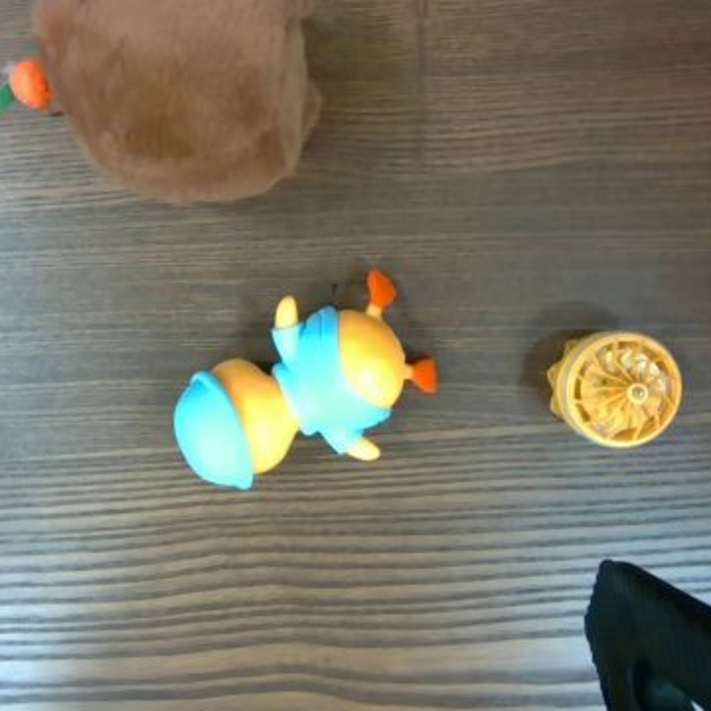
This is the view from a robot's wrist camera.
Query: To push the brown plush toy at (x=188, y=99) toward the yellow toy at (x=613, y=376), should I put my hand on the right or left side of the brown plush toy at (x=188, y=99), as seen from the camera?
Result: Left.
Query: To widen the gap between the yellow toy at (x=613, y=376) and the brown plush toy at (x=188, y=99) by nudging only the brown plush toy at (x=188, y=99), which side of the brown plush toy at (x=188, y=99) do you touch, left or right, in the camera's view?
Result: Right.
